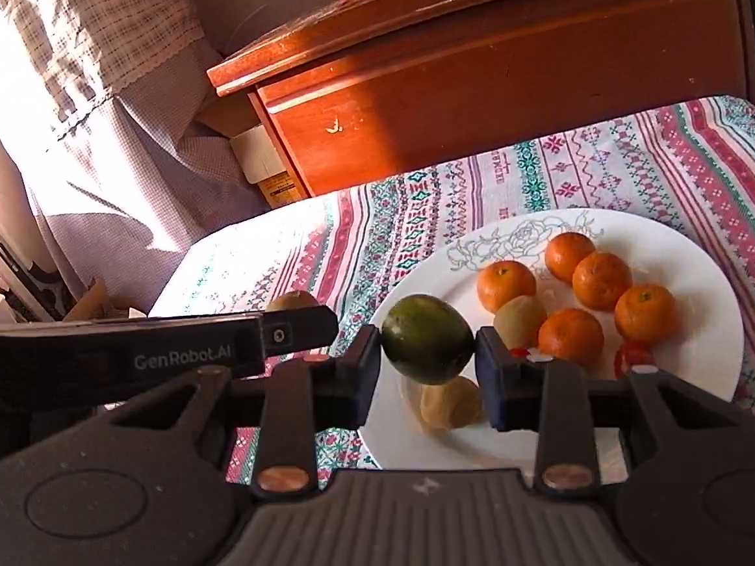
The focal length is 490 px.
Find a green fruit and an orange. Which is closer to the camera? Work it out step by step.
Green fruit: pixel (425, 338), depth: about 13.8 cm
Orange: pixel (505, 280), depth: about 25.9 cm
Compare the depths: 13.8 < 25.9
Answer: green fruit
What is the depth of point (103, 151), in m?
0.53
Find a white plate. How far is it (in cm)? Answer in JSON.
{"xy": [703, 353], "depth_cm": 19.1}
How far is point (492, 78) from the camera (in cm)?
38.4
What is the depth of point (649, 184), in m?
0.32
